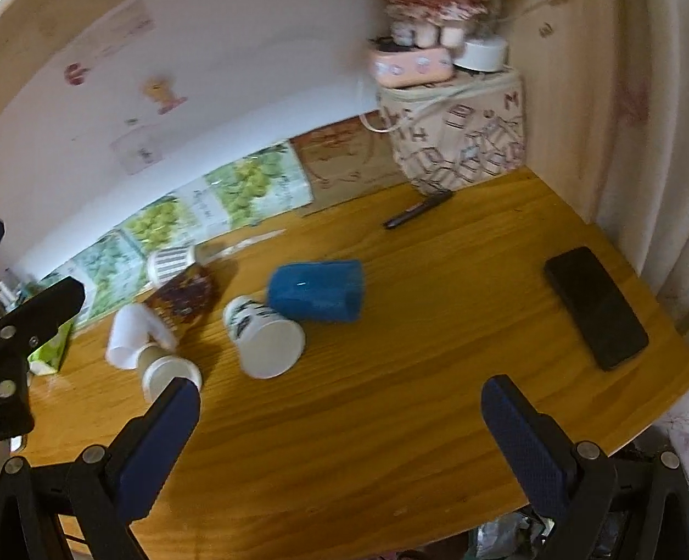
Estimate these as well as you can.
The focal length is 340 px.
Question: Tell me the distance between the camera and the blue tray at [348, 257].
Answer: not visible

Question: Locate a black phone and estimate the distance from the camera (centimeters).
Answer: [593, 306], 29.9 centimetres

